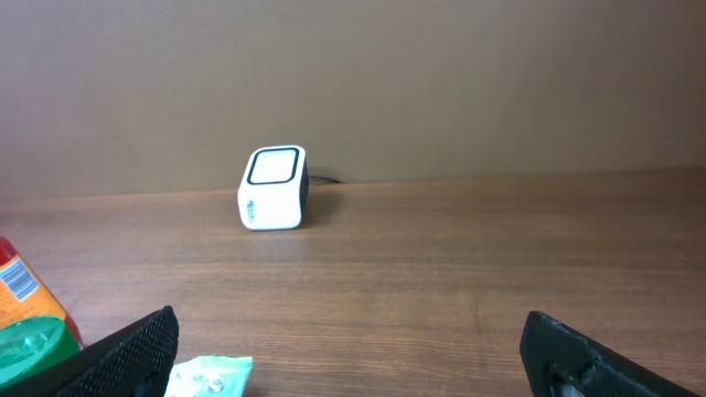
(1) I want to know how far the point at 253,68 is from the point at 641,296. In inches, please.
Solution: Estimated: 22.8 inches.
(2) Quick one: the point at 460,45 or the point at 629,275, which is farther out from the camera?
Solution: Farther: the point at 460,45
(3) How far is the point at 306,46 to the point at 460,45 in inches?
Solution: They're about 9.1 inches apart.
